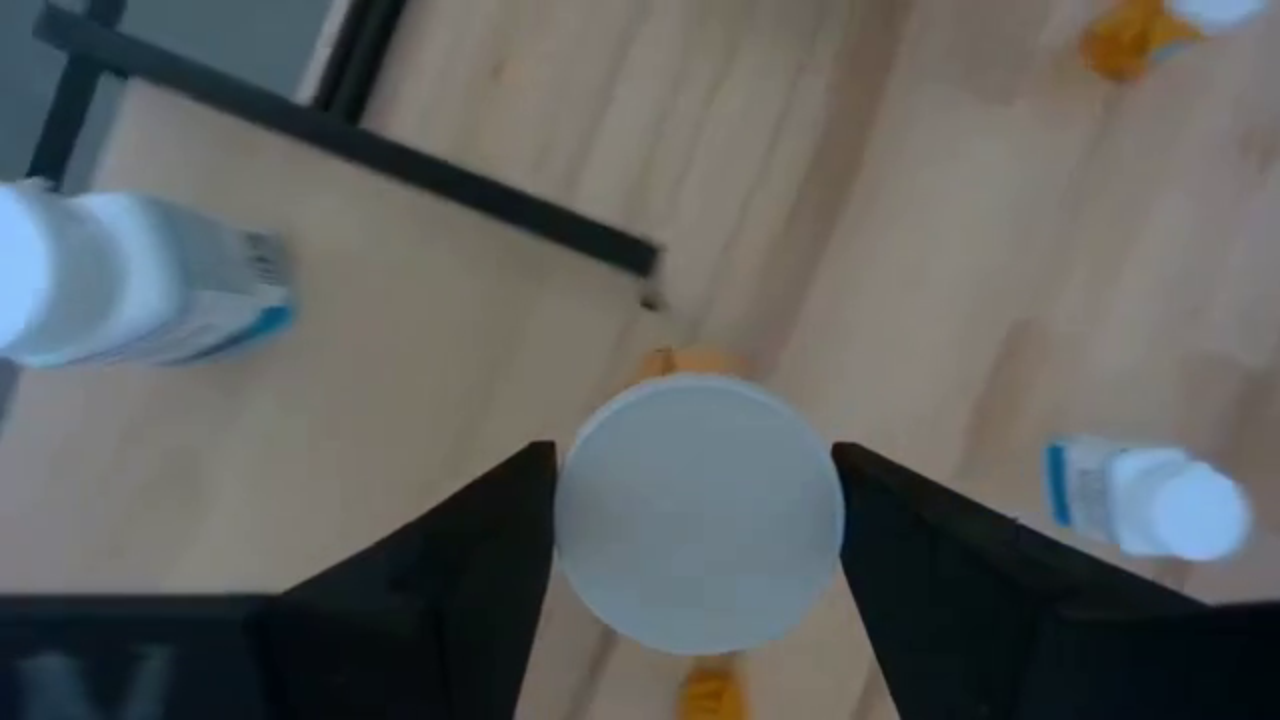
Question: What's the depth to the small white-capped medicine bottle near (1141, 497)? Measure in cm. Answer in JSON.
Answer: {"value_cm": 28.0}

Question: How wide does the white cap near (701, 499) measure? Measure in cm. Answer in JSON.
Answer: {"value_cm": 4.3}

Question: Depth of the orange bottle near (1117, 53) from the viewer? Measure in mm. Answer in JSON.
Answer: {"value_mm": 334}

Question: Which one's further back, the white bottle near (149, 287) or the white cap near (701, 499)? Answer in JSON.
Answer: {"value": "white bottle"}

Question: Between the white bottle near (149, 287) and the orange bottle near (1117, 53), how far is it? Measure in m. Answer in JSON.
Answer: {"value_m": 0.433}

